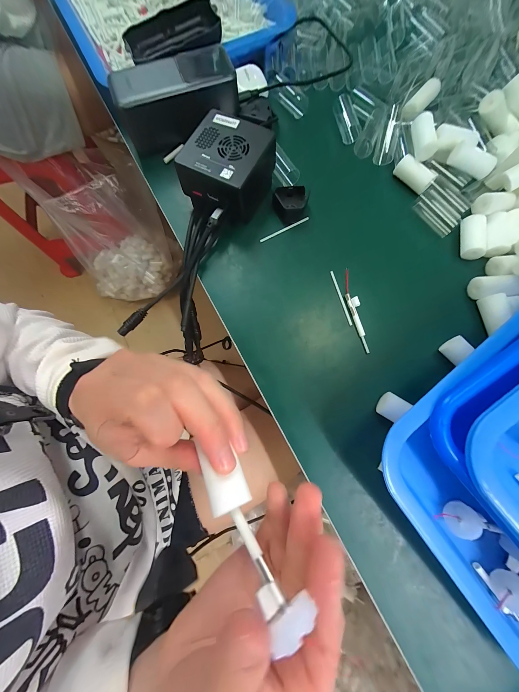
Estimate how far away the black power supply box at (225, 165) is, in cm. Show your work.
Edges: (242, 118), (210, 212)
Actual span ~ 10.1 cm
Span in pixels = sqrt((242 - 210)**2 + (212 - 118)**2) = 99 px
Focal length ~ 230 px
Depth = focal length * actual span / span in pixels = 230 * 10.1 / 99 = 23.5 cm
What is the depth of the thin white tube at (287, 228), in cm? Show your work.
Edges: (259, 241), (309, 217)
Actual span ~ 6.0 cm
Span in pixels = sqrt((309 - 259)**2 + (241 - 217)**2) = 55 px
Depth = focal length * actual span / span in pixels = 230 * 6.0 / 55 = 25.1 cm
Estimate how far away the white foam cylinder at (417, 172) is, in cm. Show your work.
Edges: (399, 161), (429, 186)
Actual span ~ 4.3 cm
Span in pixels = sqrt((429 - 399)**2 + (186 - 161)**2) = 39 px
Depth = focal length * actual span / span in pixels = 230 * 4.3 / 39 = 25.4 cm
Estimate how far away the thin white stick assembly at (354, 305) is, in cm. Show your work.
Edges: (345, 276), (370, 352)
Actual span ~ 7.9 cm
Span in pixels = sqrt((370 - 345)**2 + (352 - 276)**2) = 80 px
Depth = focal length * actual span / span in pixels = 230 * 7.9 / 80 = 22.7 cm
